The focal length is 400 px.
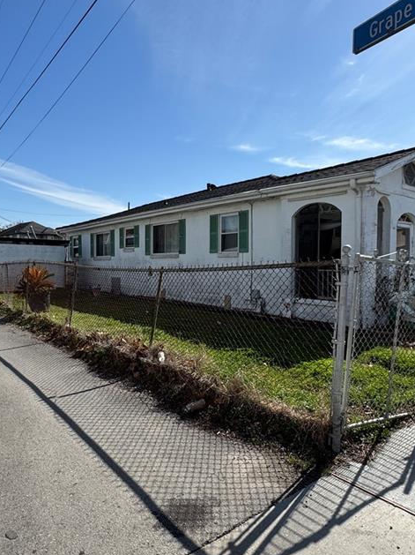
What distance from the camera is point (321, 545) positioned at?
2.23 metres

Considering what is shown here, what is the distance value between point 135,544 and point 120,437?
138cm

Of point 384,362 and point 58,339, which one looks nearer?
point 384,362

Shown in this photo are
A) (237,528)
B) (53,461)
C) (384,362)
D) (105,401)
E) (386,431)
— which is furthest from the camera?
(384,362)

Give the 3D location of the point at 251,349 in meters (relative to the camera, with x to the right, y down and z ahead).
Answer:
(0.70, 1.15, 6.43)

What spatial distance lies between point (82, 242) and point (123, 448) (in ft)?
55.1

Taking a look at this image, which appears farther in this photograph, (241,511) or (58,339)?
(58,339)

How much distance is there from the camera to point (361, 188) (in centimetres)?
829

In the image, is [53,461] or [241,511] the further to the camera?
[53,461]

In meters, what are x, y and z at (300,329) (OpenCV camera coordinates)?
(1.90, 1.06, 8.30)

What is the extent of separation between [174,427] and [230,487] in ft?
3.51

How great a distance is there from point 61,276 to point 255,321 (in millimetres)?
12205

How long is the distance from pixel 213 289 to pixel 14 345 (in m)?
6.04

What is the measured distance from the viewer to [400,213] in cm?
936

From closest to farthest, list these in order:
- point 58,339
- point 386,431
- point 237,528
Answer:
1. point 237,528
2. point 386,431
3. point 58,339

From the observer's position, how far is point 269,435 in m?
3.50

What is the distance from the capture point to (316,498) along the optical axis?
2674 millimetres

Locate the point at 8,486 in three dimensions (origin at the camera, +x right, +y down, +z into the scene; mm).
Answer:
(-1367, 1433, 2712)

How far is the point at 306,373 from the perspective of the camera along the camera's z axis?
17.3 ft

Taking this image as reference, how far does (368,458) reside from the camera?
10.5 feet

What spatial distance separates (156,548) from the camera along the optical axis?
7.15 ft

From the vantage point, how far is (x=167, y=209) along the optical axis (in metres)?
12.9

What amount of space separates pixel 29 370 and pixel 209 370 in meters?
2.70
